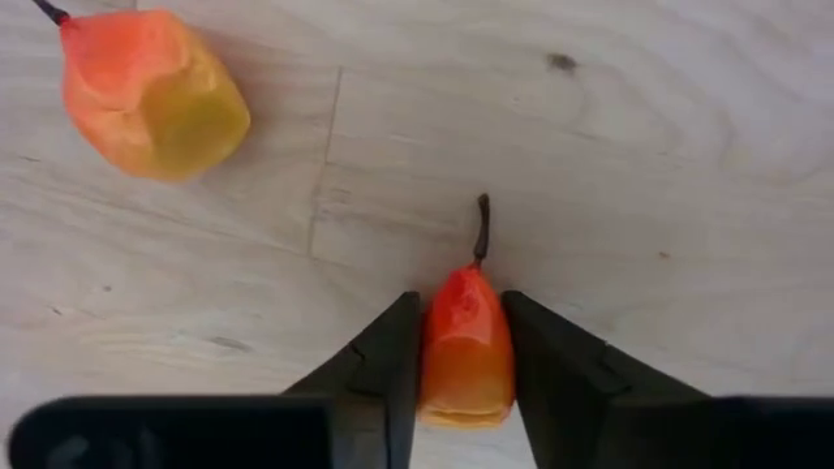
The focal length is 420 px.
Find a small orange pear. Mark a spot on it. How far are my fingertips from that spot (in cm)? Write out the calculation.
Where the fingertips would meet: at (459, 308), depth ≈ 10.9 cm
Small orange pear: at (465, 349), depth ≈ 8.9 cm
Forward = object depth − fingertip depth = 8.9 − 10.9 = -2.0 cm
Right of the fingertips ≈ -0.1 cm
Down from the fingertips ≈ 0.5 cm
Straight-line distance = √(forward² + right² + down²) = √((-2.0)² + (-0.1)² + 0.5²) = 2.1 cm
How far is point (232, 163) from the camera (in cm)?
10.3
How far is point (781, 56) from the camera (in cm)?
8.3
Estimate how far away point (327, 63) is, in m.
0.092
